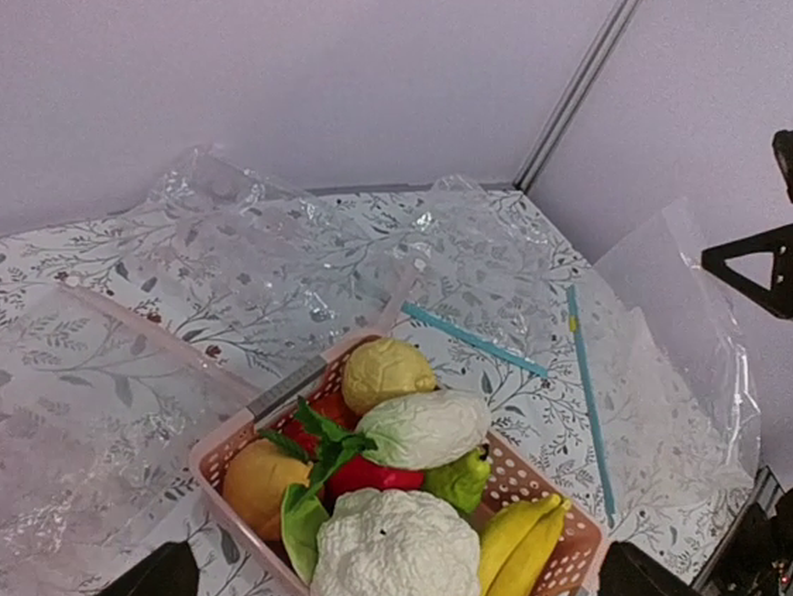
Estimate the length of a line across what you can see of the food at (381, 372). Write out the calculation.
Real span ≈ 7.0 cm
Edge pixels: (341, 387), (425, 357)
Apparent span = √((425 - 341)² + (387 - 357)²) = 89 px
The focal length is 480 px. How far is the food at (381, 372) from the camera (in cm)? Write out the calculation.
Distance from the camera = focal length × real span / apparent span = 480 × 7.0 / 89 = 37.8 cm
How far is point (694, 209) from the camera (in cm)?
68.6
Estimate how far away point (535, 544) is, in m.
0.377
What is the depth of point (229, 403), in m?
0.426
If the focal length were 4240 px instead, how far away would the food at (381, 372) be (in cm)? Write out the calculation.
Distance from the camera = focal length × real span / apparent span = 4240 × 7.0 / 89 = 333.5 cm
